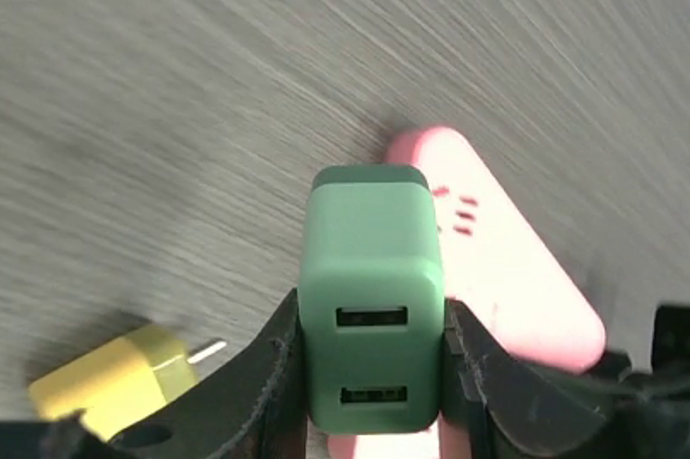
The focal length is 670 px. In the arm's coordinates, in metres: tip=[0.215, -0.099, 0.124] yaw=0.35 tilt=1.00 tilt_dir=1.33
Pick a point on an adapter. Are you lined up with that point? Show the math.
Adapter: at (369, 294)
Spot straight below the gripper: (381, 316)
Gap right in the picture ≈ -0.023 m
Gap up in the picture ≈ 0.012 m
Picture right, in the arm's axes = (cos(yaw), sin(yaw)) = (cos(0.35), sin(0.35)) = (0.939, 0.343)
Picture up, in the arm's axes = (-sin(yaw), cos(yaw)) = (-0.343, 0.939)
Move = gap right × picture right + gap up × picture up = -0.023 × (0.939, 0.343) + 0.012 × (-0.343, 0.939) = (-0.026, 0.003) m
New position = tip + move = (0.215, -0.099) + (-0.026, 0.003) = (0.189, -0.096) m
Distance to move = √((-0.026)² + 0.003²) = 0.026 m
Lined up (within 0.02 m)? 0.026 ≥ 0.02, so no
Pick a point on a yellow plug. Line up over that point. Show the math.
Yellow plug: at (127, 379)
Spot straight below the gripper: (381, 316)
Gap right in the picture ≈ -0.025 m
Gap up in the picture ≈ -0.031 m
Picture right, in the arm's axes = (cos(yaw), sin(yaw)) = (cos(0.35), sin(0.35)) = (0.939, 0.343)
Picture up, in the arm's axes = (-sin(yaw), cos(yaw)) = (-0.343, 0.939)
Move = gap right × picture right + gap up × picture up = -0.025 × (0.939, 0.343) + (-0.031) × (-0.343, 0.939) = (-0.013, -0.038) m
New position = tip + move = (0.215, -0.099) + (-0.013, -0.038) = (0.202, -0.137) m
Distance to move = √((-0.013)² + (-0.038)²) = 0.040 m
Lined up before the move (within 0.02 m)? 0.040 ≥ 0.02, so no
